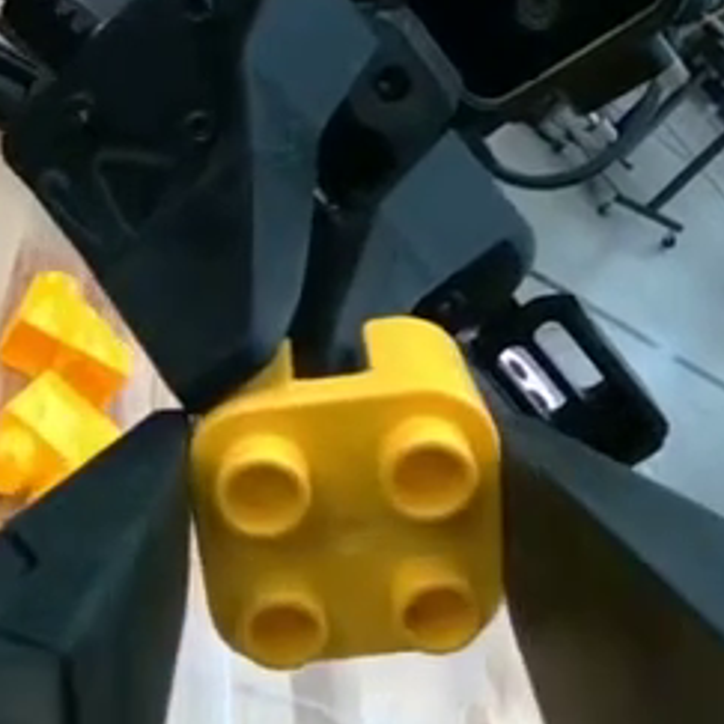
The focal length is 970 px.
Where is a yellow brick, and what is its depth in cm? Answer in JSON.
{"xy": [347, 490], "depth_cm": 9.9}
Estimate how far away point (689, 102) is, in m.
5.27
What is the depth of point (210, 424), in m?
0.10
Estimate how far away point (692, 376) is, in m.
3.91
